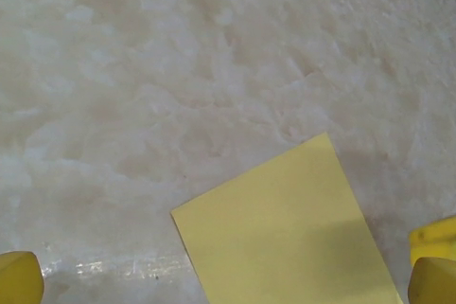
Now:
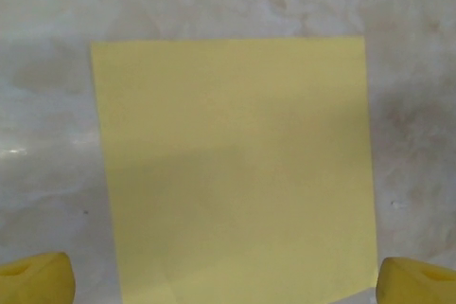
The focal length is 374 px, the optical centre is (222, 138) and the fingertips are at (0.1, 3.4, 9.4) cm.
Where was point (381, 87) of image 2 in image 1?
[357, 198]
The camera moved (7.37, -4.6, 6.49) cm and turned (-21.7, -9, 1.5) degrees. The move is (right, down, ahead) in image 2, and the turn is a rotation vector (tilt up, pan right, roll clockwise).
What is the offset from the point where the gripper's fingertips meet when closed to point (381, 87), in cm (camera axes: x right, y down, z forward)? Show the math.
Match in image 1: (357, 198)
Lens distortion: small
With the camera's turn undone = (357, 198) rotated by (21.7, 9, -1.5) degrees = (431, 49)
Shift in x = 431 - 381 = 50 px
Pixels from centre = 431 - 222 = 209 px
Depth = (focal length · move right - pixels from centre · move ahead) / shift = (374 · 7.37 - 209 · 6.49) / 50 = (2756.38 - 1356.41) / 50 = 1399.97 / 50 = 28.0 cm
Right of the camera = (x - centre x) · depth / focal length = (381 - 222) · 28.0 / 374 = 11.9 cm
Down from the camera = (y - centre y) · depth / focal length = (87 - 138) · 28.0 / 374 = -3.8 cm
From the fingertips = (right, down, depth) - fingertips = (11.9, -3.8, 28.0) - (0.1, 3.4, 9.4) = (11.8, -7.2, 18.6) cm
Would the fingertips close on that exact spot? no
